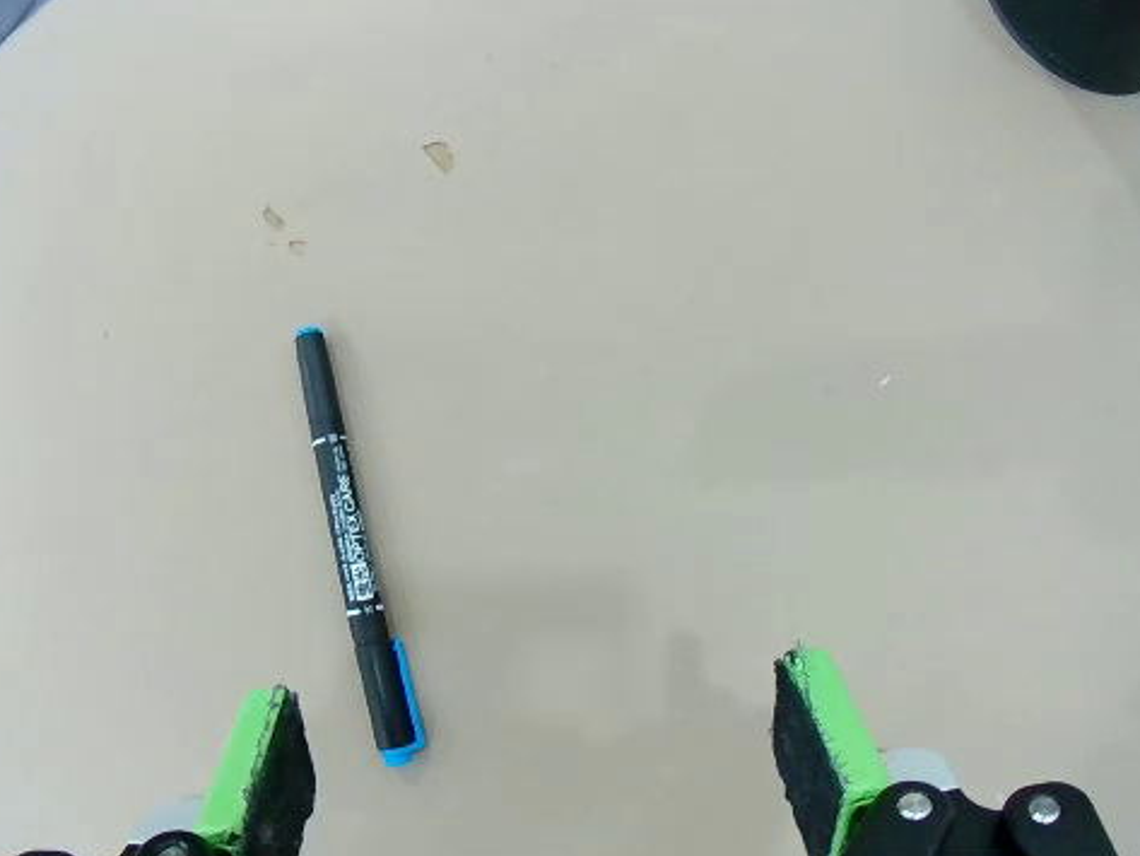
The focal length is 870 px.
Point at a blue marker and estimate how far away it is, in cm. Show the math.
Pixel: (353, 538)
Endpoints: (305, 328), (406, 762)
Size in the image = sqrt((406 - 305)^2 + (762 - 328)^2) = 446 px
Physical size: about 13.2 cm
Distance = focal length * physical size / size in the image = 870 * 13.2 / 446 = 25.7 cm
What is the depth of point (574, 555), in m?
0.247
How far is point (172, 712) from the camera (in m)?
0.263
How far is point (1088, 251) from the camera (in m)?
0.228
